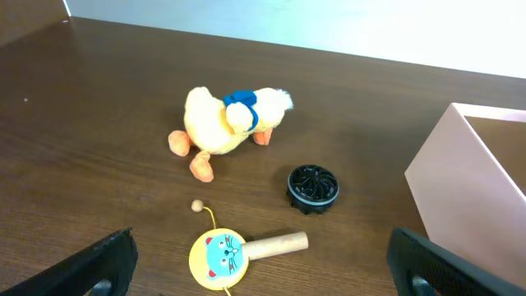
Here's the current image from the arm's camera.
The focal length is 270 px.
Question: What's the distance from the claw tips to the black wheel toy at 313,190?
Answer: Approximately 17.8 cm

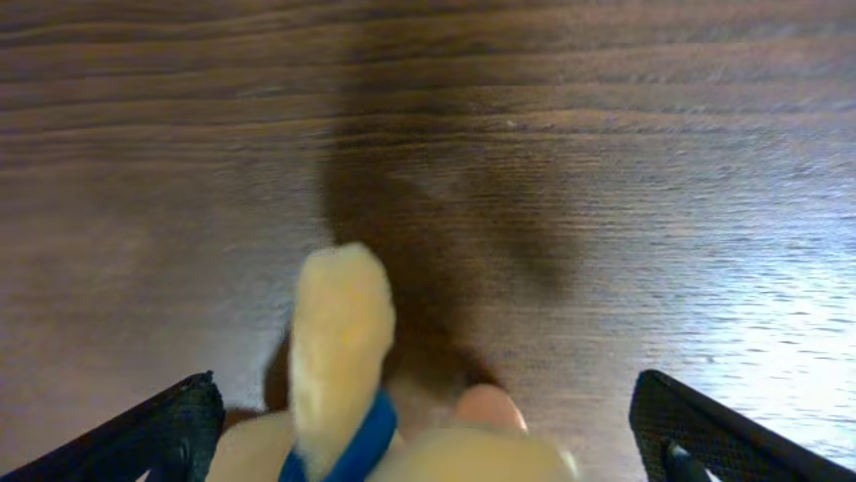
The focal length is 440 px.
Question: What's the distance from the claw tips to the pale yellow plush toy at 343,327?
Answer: Approximately 2.4 cm

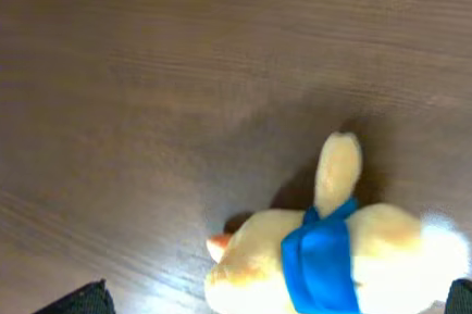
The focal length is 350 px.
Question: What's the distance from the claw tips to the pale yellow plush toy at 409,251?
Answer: Approximately 7.3 cm

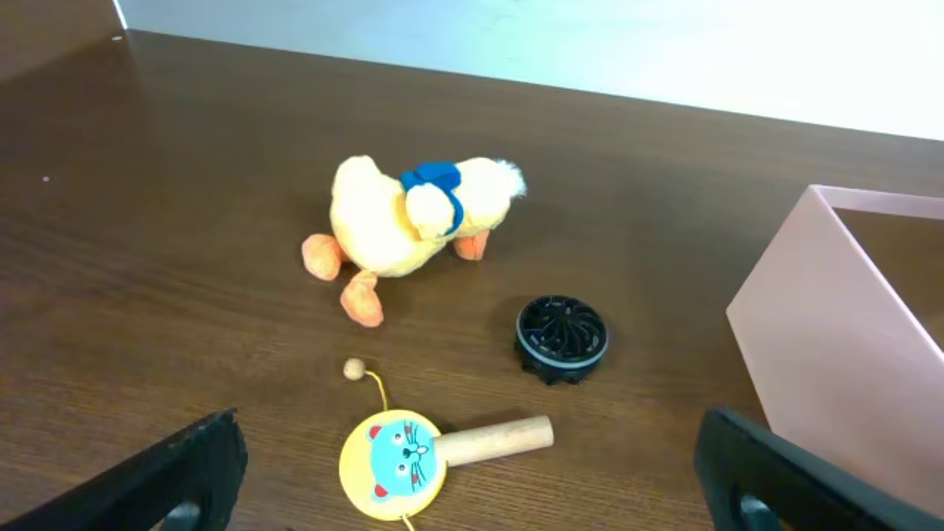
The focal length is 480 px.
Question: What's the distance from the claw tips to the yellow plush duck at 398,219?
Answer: Approximately 19.9 cm

